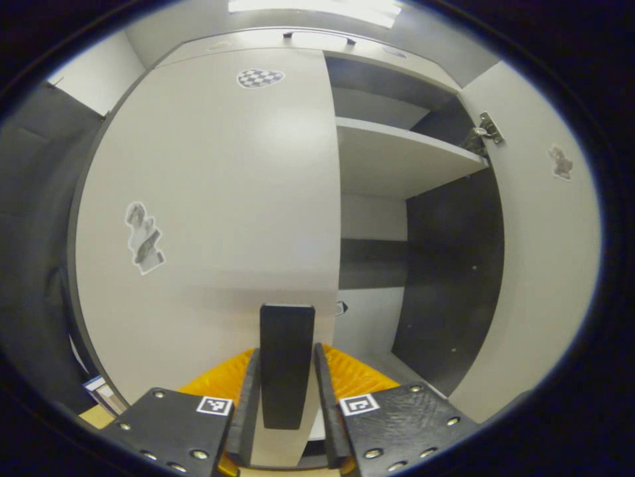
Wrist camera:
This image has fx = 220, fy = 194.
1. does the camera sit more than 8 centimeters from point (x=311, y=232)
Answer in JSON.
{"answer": true}
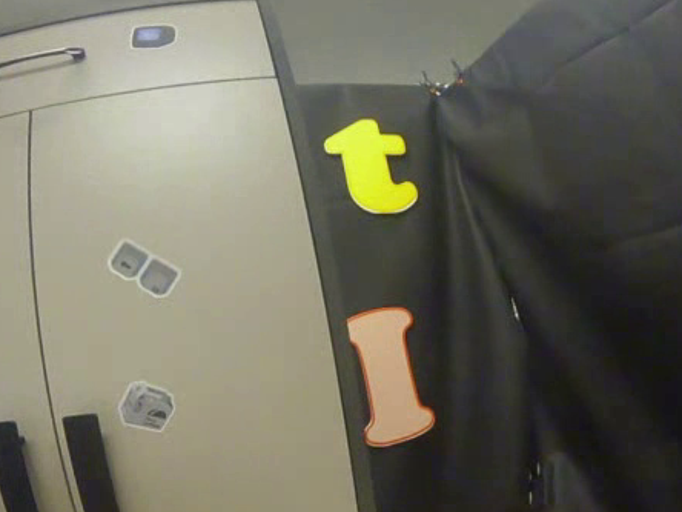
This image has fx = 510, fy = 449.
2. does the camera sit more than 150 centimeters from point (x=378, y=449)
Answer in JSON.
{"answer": false}
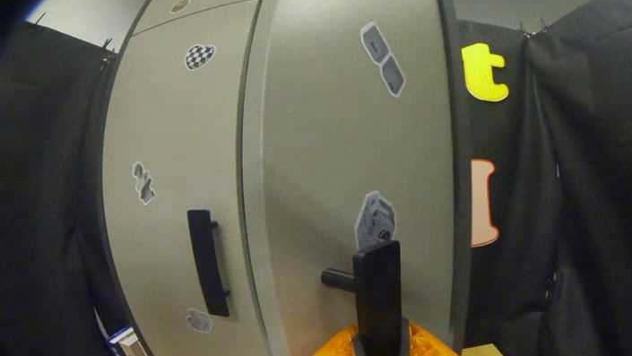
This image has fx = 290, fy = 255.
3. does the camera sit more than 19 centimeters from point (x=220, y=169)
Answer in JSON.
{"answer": true}
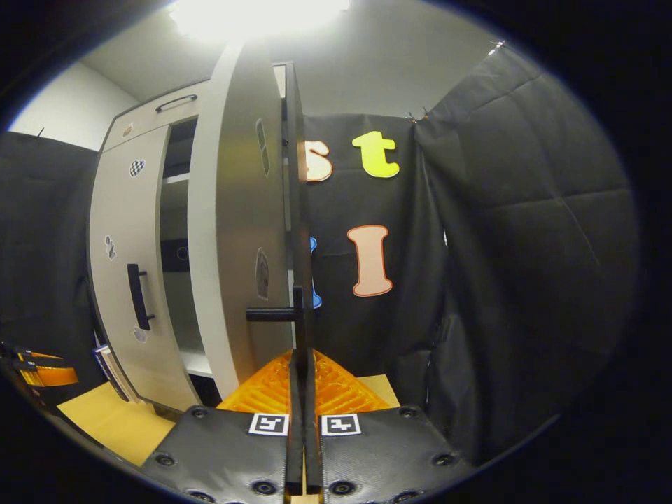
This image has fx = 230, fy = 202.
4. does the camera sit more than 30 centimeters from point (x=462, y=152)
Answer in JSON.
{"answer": true}
